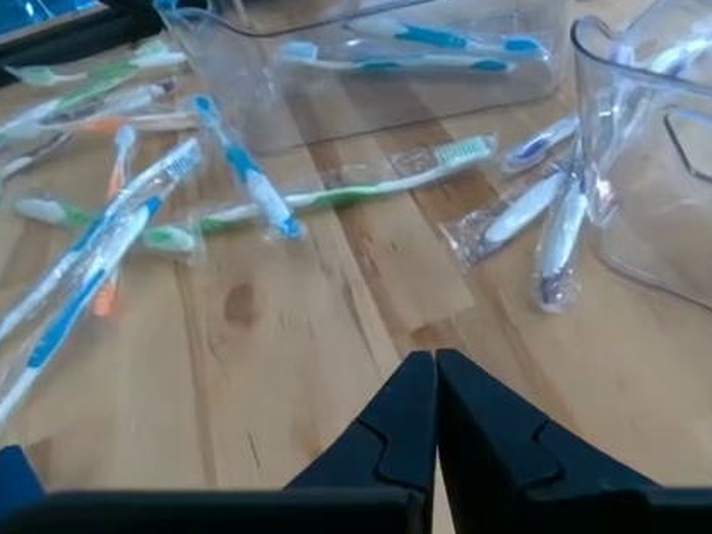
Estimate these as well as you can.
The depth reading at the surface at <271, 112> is 41.8 centimetres.
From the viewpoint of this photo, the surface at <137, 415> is 25.5 centimetres away.
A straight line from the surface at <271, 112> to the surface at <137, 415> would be 24.7 centimetres long.
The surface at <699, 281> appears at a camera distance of 22.7 centimetres.
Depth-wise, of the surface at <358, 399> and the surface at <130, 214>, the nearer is the surface at <358, 399>.
